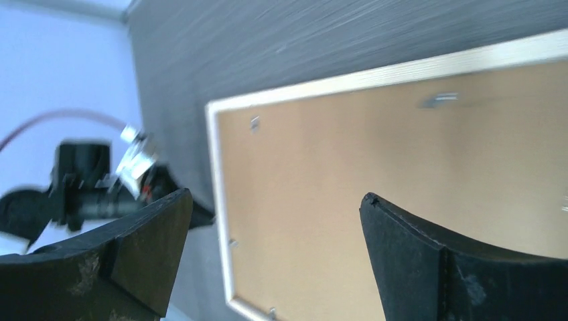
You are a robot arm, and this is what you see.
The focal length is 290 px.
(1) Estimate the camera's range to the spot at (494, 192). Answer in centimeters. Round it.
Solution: About 22 centimeters.
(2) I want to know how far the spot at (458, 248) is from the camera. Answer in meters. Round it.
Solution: About 0.08 meters.
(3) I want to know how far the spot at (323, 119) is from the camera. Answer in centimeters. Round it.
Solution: About 32 centimeters.
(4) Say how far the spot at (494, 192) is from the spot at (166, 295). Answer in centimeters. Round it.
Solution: About 24 centimeters.
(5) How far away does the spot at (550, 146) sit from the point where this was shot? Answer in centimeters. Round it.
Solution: About 19 centimeters.
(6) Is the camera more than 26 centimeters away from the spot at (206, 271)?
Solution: Yes.
